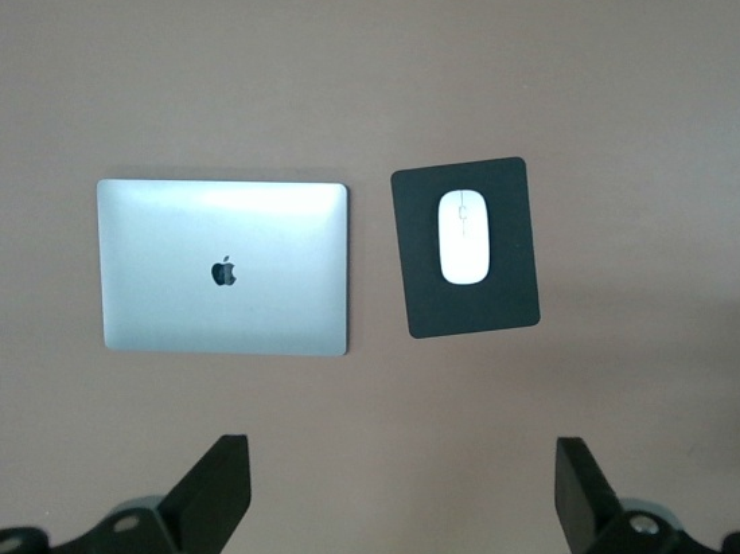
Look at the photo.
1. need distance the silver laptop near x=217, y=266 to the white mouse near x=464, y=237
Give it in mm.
304 mm.
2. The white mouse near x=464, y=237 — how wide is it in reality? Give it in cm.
6 cm.
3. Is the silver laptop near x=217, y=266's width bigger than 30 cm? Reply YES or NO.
NO.
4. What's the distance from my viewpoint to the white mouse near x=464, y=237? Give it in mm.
618 mm.
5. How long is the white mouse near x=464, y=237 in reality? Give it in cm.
11 cm.
